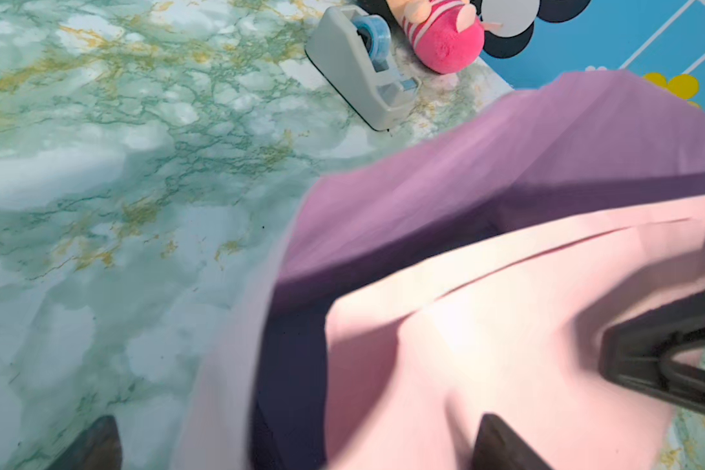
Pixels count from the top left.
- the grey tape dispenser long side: 118 mm
